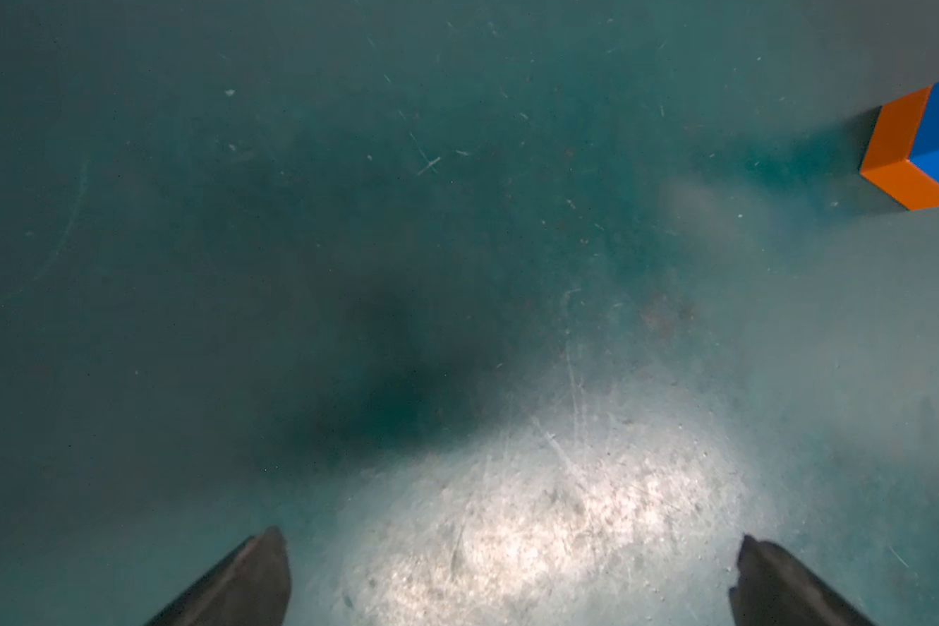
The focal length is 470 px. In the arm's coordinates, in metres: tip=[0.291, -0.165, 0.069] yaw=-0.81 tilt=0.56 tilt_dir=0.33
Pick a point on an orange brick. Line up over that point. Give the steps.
Orange brick: at (888, 169)
Going straight down, the gripper lands at: (468, 479)
Offset right in the image ≈ 0.160 m
Offset up in the image ≈ 0.102 m
Image right, in the arm's axes = (cos(yaw), sin(yaw)) = (cos(-0.81), sin(-0.81)) = (0.689, -0.724)
Image up, in the arm's axes = (-sin(yaw), cos(yaw)) = (0.724, 0.689)
Move = offset right · image right + offset up · image up = 0.160 · (0.689, -0.724) + 0.102 · (0.724, 0.689) = (0.184, -0.046) m
Target = tip + move = (0.291, -0.165) + (0.184, -0.046) = (0.475, -0.211) m
Length of the move = √(0.184² + (-0.046)²) = 0.190 m
Lined up already (within 0.02 m)? 0.190 ≥ 0.02, so no
